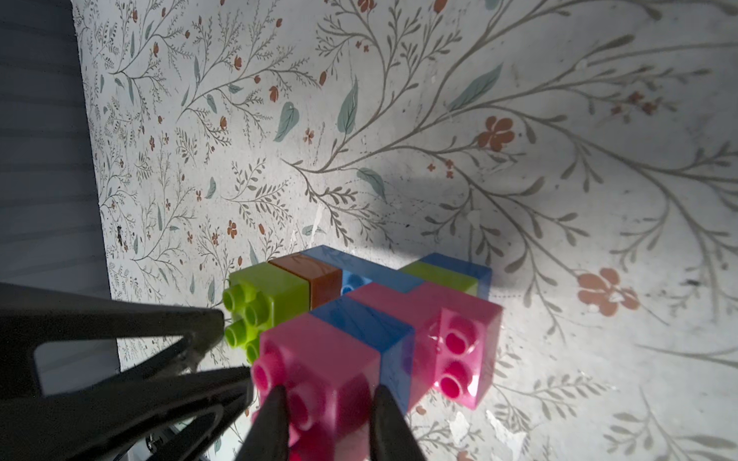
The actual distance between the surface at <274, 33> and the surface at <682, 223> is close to 24 cm.
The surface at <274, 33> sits 23 cm from the camera.
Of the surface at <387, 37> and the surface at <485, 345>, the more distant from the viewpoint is the surface at <387, 37>.
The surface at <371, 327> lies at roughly 11 cm from the camera.
